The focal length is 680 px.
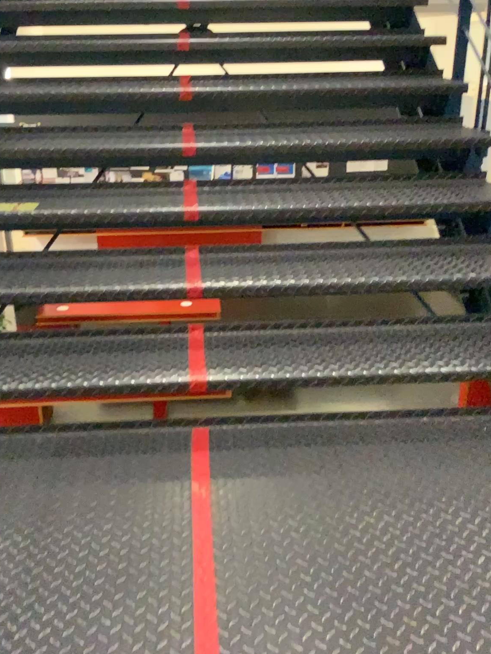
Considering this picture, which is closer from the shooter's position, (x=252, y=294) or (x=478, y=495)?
(x=478, y=495)

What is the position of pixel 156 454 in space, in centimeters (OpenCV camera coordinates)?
(-24, 34, 184)

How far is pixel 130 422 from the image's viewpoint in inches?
77.0

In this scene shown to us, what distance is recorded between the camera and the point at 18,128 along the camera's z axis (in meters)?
2.72

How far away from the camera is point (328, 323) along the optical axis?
2198 millimetres

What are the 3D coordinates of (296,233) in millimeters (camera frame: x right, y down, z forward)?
(178, -323, 2362)

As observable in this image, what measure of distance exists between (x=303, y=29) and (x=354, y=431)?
2.01m

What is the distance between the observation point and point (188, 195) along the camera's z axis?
7.72 ft

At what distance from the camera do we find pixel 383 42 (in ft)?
9.86

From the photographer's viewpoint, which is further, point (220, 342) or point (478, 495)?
point (220, 342)

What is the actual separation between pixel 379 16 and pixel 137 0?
3.75 feet

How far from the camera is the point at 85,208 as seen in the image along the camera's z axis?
238 cm

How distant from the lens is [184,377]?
1904 mm

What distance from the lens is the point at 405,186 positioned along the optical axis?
8.02ft

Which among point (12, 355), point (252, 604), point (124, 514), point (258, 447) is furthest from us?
point (12, 355)

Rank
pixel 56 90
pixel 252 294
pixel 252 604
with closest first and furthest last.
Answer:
pixel 252 604 → pixel 252 294 → pixel 56 90

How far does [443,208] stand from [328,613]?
5.14 ft

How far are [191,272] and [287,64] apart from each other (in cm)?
128

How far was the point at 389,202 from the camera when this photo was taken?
239 cm

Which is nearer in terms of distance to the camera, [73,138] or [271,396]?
[271,396]

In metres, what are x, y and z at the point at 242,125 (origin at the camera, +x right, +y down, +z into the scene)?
(-0.01, -0.83, 2.77)

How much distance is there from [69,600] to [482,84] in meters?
2.57

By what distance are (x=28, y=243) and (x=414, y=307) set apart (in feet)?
4.41
